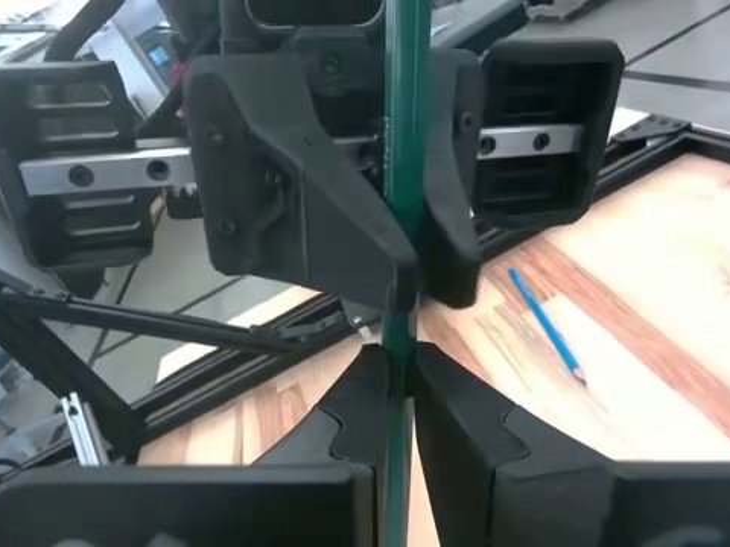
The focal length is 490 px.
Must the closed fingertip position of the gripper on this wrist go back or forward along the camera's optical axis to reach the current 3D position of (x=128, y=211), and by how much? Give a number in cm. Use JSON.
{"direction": "forward", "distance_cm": 4.0}

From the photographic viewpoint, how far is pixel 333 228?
0.101 meters

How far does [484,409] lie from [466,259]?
27 mm

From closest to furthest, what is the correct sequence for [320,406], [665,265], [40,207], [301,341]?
[320,406] → [40,207] → [665,265] → [301,341]

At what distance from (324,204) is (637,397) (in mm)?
345

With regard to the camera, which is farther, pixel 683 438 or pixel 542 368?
pixel 542 368

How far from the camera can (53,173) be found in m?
0.131

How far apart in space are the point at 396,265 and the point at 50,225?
11.1 centimetres

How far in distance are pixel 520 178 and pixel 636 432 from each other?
0.825 feet

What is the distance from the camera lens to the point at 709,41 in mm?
2864

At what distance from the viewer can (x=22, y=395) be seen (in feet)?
6.726

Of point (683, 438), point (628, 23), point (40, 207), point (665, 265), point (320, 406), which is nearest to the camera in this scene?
point (320, 406)

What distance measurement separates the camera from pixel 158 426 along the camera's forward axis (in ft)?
1.877

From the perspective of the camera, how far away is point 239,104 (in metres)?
0.113

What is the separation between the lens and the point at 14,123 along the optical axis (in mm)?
126

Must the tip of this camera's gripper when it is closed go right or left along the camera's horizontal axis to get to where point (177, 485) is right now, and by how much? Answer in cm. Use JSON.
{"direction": "left", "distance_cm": 2.1}

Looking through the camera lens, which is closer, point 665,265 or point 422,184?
point 422,184

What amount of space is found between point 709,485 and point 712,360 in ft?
1.291

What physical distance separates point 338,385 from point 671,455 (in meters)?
0.324

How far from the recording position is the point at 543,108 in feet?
0.543

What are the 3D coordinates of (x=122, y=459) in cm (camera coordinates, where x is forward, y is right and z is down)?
(56.6, -28.4, 21.8)

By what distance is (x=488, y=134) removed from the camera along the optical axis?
15.9 cm

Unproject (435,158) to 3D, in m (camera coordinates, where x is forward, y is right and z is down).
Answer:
(0.106, 0.015, -0.024)

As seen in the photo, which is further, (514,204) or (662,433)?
(662,433)

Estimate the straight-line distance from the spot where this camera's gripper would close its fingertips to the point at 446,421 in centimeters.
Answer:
3.0

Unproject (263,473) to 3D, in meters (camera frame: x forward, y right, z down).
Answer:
(0.035, -0.007, 0.014)

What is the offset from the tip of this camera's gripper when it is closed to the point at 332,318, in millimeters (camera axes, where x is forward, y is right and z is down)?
(464, -46, 33)
